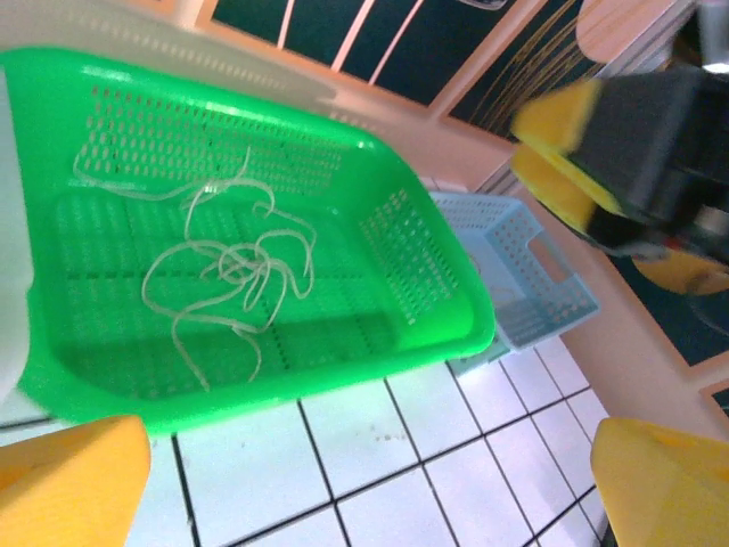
Input: Compared with the blue basket seen at (535, 274), is the green basket seen at (286, 382) farther from the camera? Answer in JSON.
Output: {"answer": false}
Input: Compared with point (648, 529), is point (218, 242) farther from the camera? Answer in JSON.
Output: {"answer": true}
Input: Compared with point (219, 302), is point (439, 391) farther from the camera? Answer in JSON.
Output: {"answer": true}
Input: Compared with point (578, 198), is point (25, 243) farther from the camera? Answer in JSON.
Output: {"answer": false}
